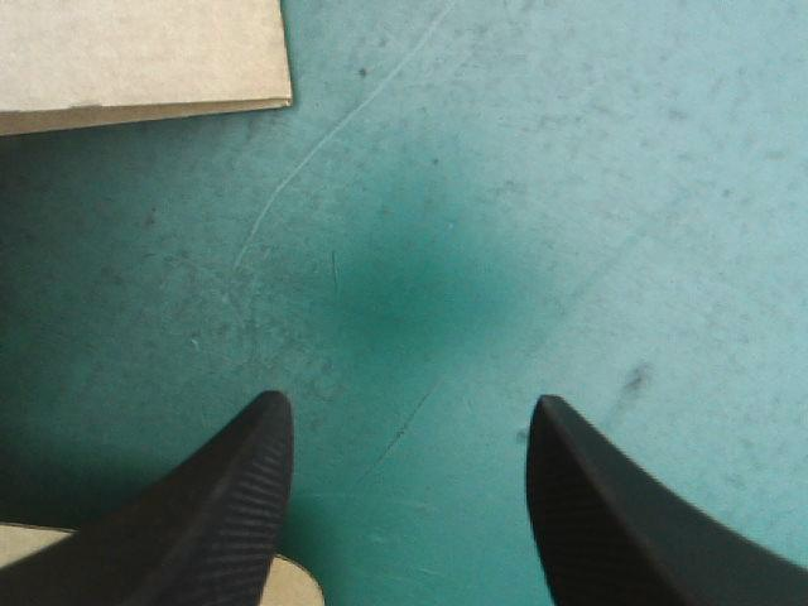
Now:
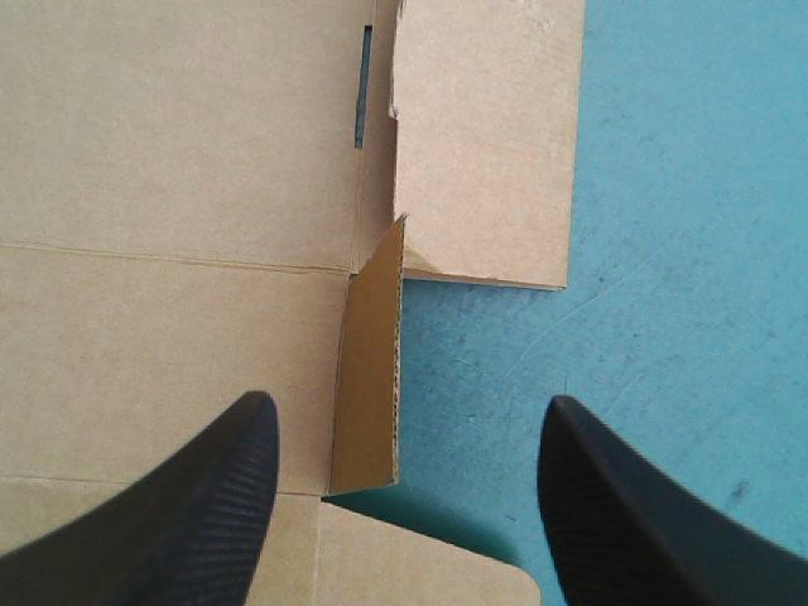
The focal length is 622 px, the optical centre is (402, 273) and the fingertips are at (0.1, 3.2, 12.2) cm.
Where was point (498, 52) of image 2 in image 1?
out of view
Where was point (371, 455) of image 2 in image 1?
out of view
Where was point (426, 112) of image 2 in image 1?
out of view
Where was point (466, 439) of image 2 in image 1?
[194, 371]
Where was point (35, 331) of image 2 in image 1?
out of view
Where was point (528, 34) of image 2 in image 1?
out of view
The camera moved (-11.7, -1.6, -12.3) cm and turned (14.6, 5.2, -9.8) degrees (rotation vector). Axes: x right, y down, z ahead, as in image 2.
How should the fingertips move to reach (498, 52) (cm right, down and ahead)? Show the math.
Match in image 1: out of view, so can't triangulate
Estimated depth ≈ 27.6 cm
Right of the camera = (x - centre x) × depth / focal length = (498 - 402) × 27.6 / 622 = 4.3 cm
Down from the camera = (y - centre y) × depth / focal length = (52 - 273) × 27.6 / 622 = -9.8 cm
From the fingertips = (right, down, depth) - fingertips = (4.3, -9.8, 27.6) - (0.1, 3.2, 12.2) = (4.2, -13.0, 15.4) cm
Between the fingers? no
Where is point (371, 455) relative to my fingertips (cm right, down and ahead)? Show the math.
Match in image 1: out of view, so can't triangulate
Estimated depth ≈ 21.2 cm
Right of the camera = (x - centre x) × depth / focal length = (371 - 402) × 21.2 / 622 = -1.1 cm
Down from the camera = (y - centre y) × depth / focal length = (455 - 273) × 21.2 / 622 = 6.2 cm
From the fingertips = (right, down, depth) - fingertips = (-1.1, 6.2, 21.2) - (0.1, 3.2, 12.2) = (-1.2, 3.0, 9.0) cm
Between the fingers? no
